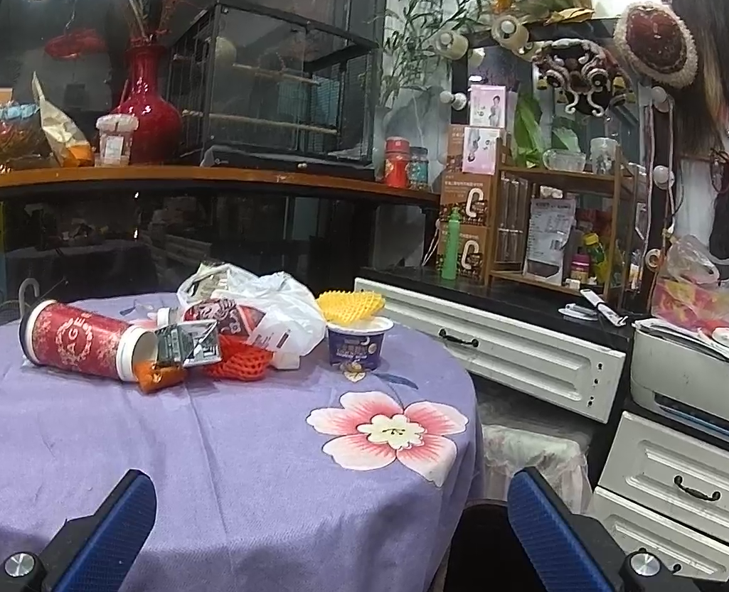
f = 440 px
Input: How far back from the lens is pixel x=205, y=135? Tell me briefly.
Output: The z-distance from the camera to pixel x=205, y=135 is 41 in.
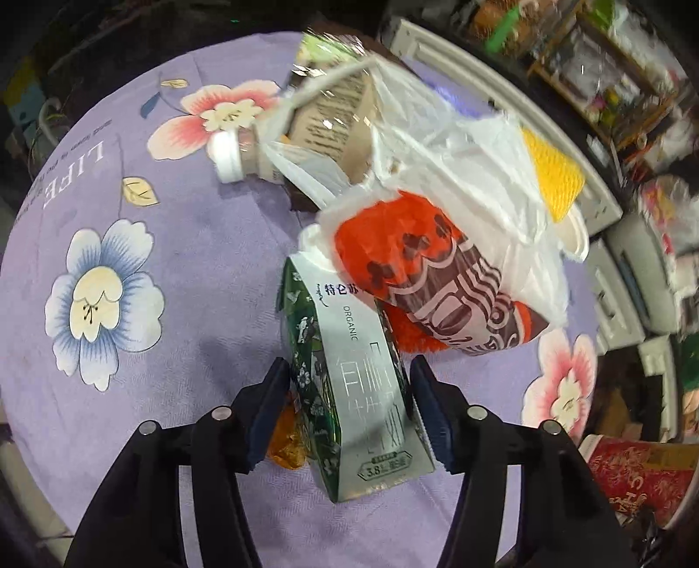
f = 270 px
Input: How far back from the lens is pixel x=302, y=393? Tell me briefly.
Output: The z-distance from the camera to pixel x=302, y=393 is 4 in.
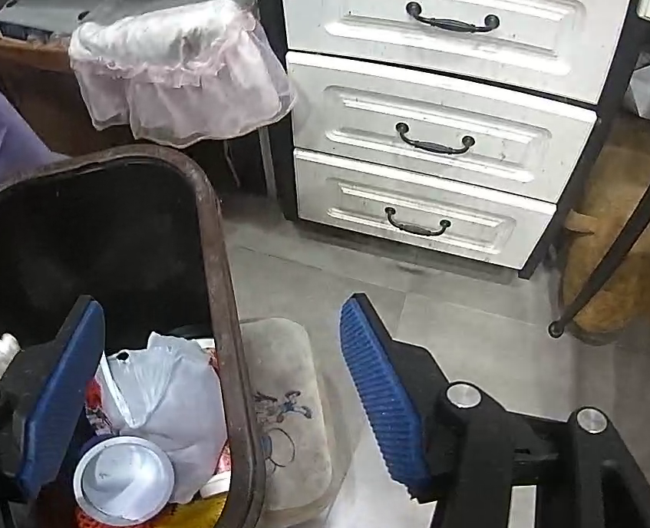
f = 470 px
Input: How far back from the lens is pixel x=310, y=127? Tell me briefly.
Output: The z-distance from the camera to pixel x=310, y=127 is 27 in.
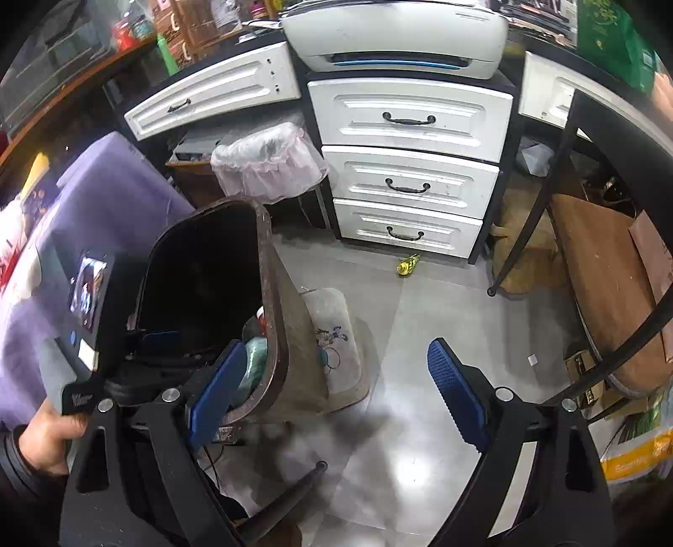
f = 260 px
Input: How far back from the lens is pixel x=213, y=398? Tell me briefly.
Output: The z-distance from the camera to pixel x=213, y=398 is 3 in.
